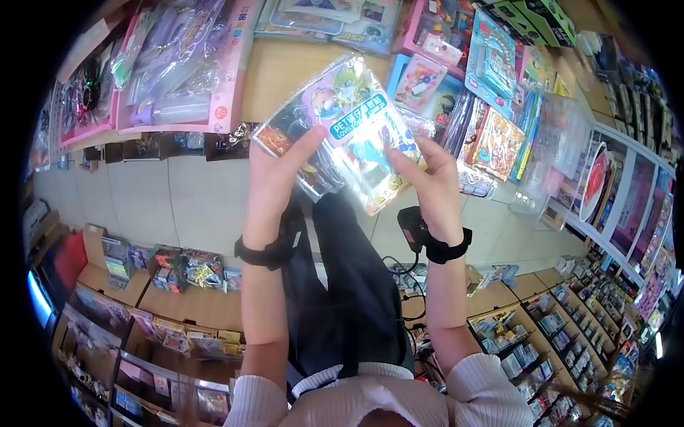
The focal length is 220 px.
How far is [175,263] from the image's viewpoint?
912 mm

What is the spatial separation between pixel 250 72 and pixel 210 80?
0.067 meters

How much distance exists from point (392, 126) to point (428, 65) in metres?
0.129

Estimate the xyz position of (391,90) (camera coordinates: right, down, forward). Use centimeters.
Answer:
(4.6, -16.8, 24.8)

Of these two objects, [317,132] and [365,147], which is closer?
[317,132]

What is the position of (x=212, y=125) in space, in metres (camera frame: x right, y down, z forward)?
(-0.175, -0.115, 0.206)

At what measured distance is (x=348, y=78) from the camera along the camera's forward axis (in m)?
0.175

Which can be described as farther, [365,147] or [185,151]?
[185,151]

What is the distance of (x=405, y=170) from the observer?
219mm

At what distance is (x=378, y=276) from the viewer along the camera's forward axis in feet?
1.855

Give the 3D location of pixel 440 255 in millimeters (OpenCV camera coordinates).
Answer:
(105, 44, 260)

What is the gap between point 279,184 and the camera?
7.11 inches

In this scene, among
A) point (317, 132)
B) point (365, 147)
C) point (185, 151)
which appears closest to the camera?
point (317, 132)

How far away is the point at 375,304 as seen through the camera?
49.2 centimetres

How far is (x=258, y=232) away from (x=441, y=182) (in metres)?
0.197

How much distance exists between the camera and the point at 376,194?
0.783 ft

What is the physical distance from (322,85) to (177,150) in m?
0.900

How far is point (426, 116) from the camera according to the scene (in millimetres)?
302

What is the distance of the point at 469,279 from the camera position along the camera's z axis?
1.488 metres

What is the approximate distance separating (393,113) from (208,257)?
4.098 ft

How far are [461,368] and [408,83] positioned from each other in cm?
40.1

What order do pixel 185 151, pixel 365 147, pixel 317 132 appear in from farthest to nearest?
1. pixel 185 151
2. pixel 365 147
3. pixel 317 132
